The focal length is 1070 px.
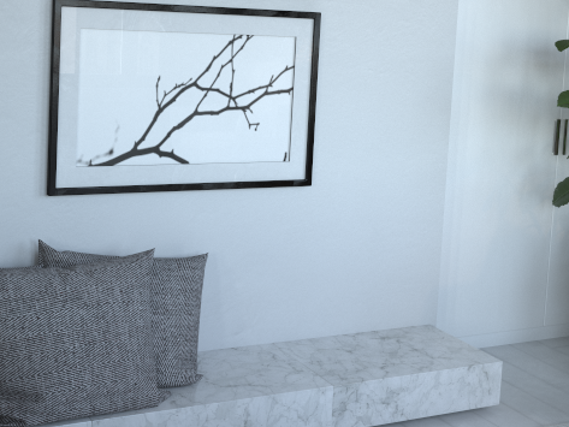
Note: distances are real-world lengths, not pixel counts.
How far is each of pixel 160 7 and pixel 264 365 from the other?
3.44 ft

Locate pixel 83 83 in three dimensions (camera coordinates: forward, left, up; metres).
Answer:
(2.85, 0.53, 0.35)

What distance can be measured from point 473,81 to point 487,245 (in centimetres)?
59

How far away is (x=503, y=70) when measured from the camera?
142 inches

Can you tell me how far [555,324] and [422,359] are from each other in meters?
0.95

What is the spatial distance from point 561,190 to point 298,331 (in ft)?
3.24

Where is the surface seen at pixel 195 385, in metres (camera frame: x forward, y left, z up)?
(2.92, 0.24, -0.46)

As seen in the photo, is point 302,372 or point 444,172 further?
point 444,172

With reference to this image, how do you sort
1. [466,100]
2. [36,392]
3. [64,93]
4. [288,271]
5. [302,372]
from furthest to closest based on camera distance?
[466,100]
[288,271]
[302,372]
[64,93]
[36,392]

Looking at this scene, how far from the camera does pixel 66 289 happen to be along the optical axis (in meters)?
2.69

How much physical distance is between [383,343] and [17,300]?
1.19 meters

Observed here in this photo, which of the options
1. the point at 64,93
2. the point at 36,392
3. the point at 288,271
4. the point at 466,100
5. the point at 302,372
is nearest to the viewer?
the point at 36,392

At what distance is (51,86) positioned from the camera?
282 cm

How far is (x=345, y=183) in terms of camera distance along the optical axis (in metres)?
3.30

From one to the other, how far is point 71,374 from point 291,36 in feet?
3.75

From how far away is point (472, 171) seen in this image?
3.64 m

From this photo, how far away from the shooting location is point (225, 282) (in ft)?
10.4

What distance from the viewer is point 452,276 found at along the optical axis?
145 inches

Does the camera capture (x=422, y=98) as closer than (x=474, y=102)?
Yes

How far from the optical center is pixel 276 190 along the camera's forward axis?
10.5ft

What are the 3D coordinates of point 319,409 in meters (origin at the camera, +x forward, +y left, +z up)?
(2.95, -0.10, -0.53)

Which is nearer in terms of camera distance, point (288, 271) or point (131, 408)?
point (131, 408)

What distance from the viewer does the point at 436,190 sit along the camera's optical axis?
3458 millimetres
